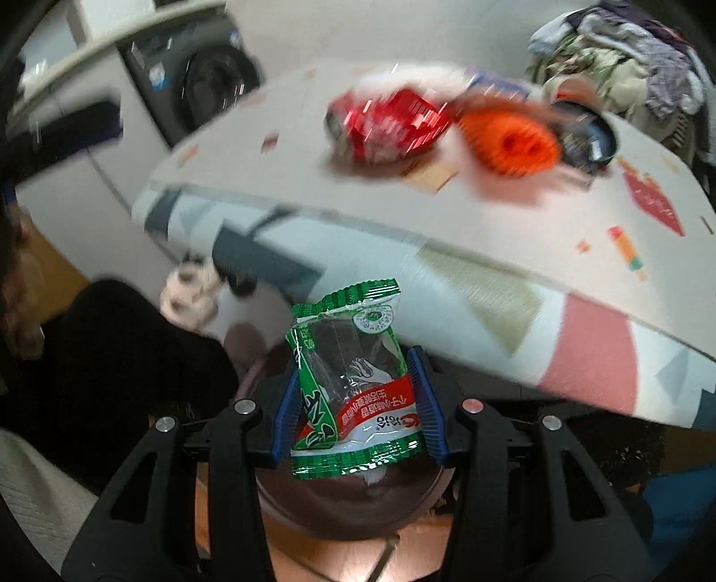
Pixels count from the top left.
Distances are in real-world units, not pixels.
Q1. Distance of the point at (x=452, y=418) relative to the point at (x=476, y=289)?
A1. 10.1 cm

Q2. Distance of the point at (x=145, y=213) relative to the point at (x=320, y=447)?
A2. 38.4 cm

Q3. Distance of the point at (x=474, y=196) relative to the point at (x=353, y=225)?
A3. 9.7 cm

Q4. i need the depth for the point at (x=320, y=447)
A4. 9.2 cm

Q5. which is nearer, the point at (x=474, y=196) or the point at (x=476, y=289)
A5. the point at (x=476, y=289)

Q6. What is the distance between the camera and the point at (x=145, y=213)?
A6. 29.2 cm

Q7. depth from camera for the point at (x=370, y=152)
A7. 19.9 cm

